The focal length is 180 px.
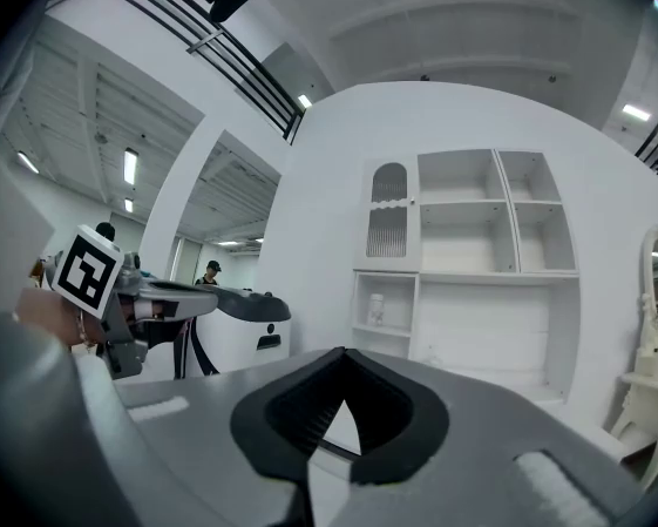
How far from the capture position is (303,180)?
154.8cm

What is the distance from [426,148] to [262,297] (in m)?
1.362

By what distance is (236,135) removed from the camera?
130.6 cm

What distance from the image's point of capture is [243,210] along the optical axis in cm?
333.8

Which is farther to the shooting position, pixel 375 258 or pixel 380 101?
pixel 380 101

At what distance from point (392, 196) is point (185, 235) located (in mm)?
7519

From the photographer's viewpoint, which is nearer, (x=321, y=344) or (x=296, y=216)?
(x=321, y=344)

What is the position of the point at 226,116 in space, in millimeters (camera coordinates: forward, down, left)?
(1191, -1274, 921)

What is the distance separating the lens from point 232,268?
19.876 feet

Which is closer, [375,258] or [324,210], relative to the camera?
[375,258]

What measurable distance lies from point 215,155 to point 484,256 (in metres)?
2.649

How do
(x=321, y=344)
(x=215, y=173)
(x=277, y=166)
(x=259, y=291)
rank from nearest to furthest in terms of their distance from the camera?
1. (x=321, y=344)
2. (x=259, y=291)
3. (x=277, y=166)
4. (x=215, y=173)

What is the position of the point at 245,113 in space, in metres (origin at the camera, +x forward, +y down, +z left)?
(1.330, -1.426, 0.826)

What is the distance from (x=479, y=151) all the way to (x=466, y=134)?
1.473 ft

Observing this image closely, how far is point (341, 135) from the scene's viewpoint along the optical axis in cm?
143.1

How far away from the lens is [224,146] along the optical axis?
140.4 centimetres

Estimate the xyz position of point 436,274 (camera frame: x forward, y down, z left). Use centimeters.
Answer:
(60.4, 4.1, -41.1)

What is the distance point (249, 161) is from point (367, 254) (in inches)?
64.84

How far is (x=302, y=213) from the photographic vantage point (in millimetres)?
1438

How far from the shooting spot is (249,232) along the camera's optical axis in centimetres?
431.3

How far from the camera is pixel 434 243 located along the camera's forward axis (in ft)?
2.741

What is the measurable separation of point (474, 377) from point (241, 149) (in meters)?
2.386

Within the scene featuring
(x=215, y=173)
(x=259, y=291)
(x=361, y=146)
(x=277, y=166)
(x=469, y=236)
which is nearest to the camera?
(x=469, y=236)
